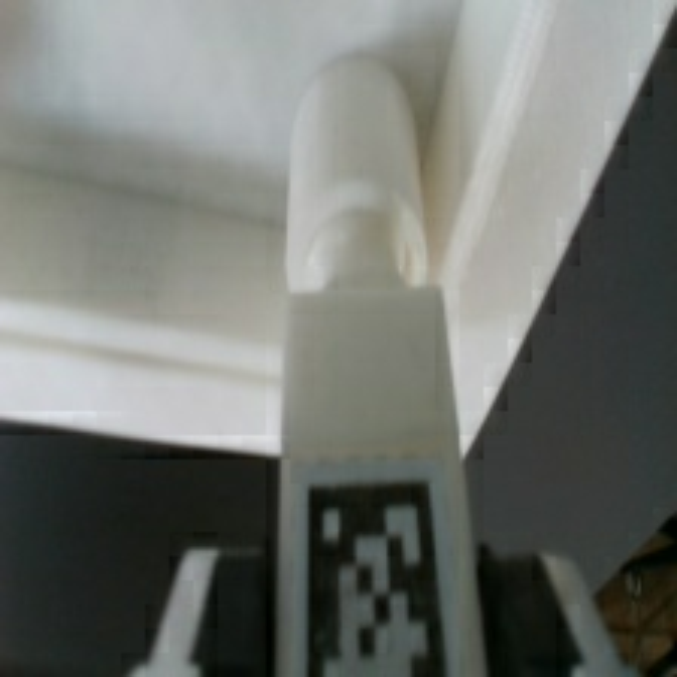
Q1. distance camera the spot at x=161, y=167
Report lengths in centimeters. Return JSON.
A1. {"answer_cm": 13.1}

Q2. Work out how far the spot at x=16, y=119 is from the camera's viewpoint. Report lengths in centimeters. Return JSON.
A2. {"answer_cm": 12.2}

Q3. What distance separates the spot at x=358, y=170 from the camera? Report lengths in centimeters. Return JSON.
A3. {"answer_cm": 10.4}

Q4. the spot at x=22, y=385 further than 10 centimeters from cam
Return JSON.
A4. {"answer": true}

